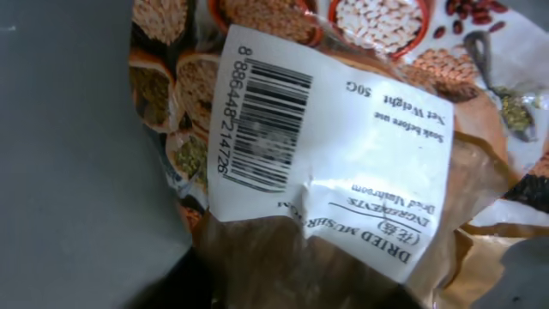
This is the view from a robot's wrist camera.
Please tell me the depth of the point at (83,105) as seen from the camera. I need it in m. 0.085 m
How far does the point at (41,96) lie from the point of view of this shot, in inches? 3.3 in
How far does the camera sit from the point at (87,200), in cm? 9.2 cm
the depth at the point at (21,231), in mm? 94 mm
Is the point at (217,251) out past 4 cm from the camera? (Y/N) Y
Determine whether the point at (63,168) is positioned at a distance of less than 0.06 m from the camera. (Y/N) N
